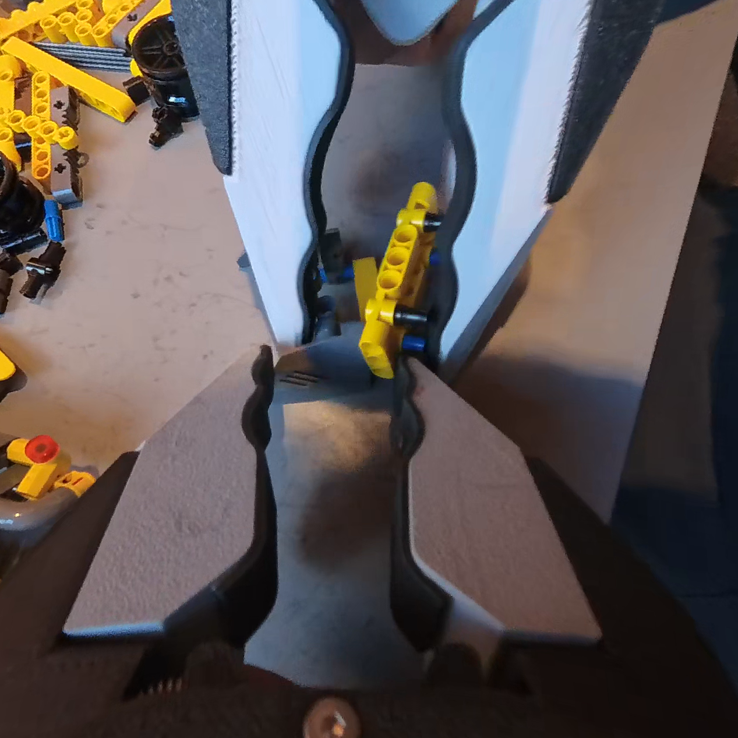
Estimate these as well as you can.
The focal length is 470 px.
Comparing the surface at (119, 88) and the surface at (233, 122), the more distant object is the surface at (119, 88).
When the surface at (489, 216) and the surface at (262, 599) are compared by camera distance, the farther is the surface at (489, 216).
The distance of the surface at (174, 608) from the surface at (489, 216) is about 4.2in.
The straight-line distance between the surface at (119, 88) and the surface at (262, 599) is 8.9in.
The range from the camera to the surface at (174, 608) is 2.4in.
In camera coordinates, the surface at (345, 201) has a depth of 7.2in.
